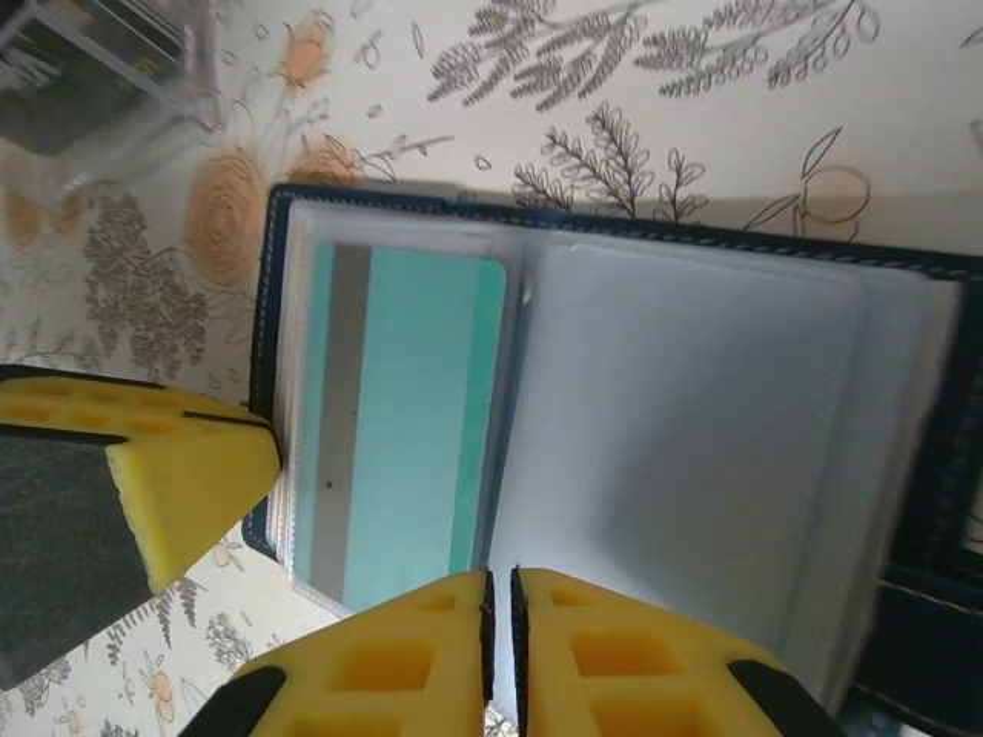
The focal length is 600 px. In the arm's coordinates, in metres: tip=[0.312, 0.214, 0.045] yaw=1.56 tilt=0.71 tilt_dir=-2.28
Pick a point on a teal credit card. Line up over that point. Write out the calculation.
Teal credit card: pixel (404, 323)
Going straight down, the gripper lands at: (565, 559)
Error right in the picture ≈ -0.035 m
Error up in the picture ≈ 0.046 m
Picture right, in the arm's axes = (cos(yaw), sin(yaw)) = (cos(1.56), sin(1.56)) = (0.011, 1.000)
Picture up, in the arm's axes = (-sin(yaw), cos(yaw)) = (-1.000, 0.011)
Move = error right × picture right + error up × picture up = -0.035 × (0.011, 1.000) + 0.046 × (-1.000, 0.011) = (-0.046, -0.034) m
New position = tip + move = (0.312, 0.214) + (-0.046, -0.034) = (0.266, 0.180) m
Distance to move = √((-0.046)² + (-0.034)²) = 0.057 m
Lined up already (within 0.02 m)? 0.057 ≥ 0.02, so no
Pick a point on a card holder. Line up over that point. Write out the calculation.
Card holder: pixel (876, 307)
Going straight down, the gripper lands at: (565, 559)
Error right in the picture ≈ 0.050 m
Error up in the picture ≈ 0.043 m
Picture right, in the arm's axes = (cos(yaw), sin(yaw)) = (cos(1.56), sin(1.56)) = (0.011, 1.000)
Picture up, in the arm's axes = (-sin(yaw), cos(yaw)) = (-1.000, 0.011)
Move = error right × picture right + error up × picture up = 0.050 × (0.011, 1.000) + 0.043 × (-1.000, 0.011) = (-0.042, 0.050) m
New position = tip + move = (0.312, 0.214) + (-0.042, 0.050) = (0.270, 0.264) m
Distance to move = √((-0.042)² + 0.050²) = 0.065 m
Lined up already (within 0.02 m)? 0.065 ≥ 0.02, so no
